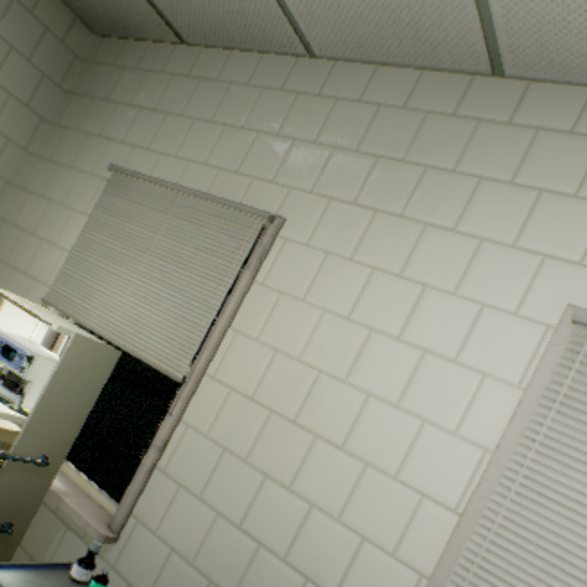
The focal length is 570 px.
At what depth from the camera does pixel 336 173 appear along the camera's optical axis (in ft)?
9.22

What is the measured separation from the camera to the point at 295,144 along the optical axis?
9.87 feet

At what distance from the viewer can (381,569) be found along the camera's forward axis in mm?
1981

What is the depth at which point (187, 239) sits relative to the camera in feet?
10.0

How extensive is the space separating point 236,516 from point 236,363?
0.69 meters

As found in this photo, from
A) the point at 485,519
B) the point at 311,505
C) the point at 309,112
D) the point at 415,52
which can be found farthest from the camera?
the point at 309,112

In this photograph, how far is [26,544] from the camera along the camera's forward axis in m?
2.83

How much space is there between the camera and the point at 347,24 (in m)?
2.76

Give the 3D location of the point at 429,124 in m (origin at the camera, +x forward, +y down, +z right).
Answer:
(2.66, -0.72, 0.60)

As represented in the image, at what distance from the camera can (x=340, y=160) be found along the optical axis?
2.83 meters

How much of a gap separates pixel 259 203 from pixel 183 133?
0.82m

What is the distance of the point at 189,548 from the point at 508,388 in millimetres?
1488

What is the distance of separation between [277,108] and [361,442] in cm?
185

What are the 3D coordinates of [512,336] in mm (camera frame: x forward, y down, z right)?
(2112, 170, 804)

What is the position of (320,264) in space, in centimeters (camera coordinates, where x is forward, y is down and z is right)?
(264, -11, 12)

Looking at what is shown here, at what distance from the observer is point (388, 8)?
8.31 ft

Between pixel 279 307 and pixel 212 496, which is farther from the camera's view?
pixel 279 307

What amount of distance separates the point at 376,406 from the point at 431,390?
229mm

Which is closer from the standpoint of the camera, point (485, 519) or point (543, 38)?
point (485, 519)

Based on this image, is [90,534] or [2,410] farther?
[90,534]

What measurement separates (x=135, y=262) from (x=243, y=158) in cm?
80

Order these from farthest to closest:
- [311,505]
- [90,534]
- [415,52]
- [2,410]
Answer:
[415,52] → [90,534] → [2,410] → [311,505]

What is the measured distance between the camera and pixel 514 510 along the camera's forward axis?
183cm
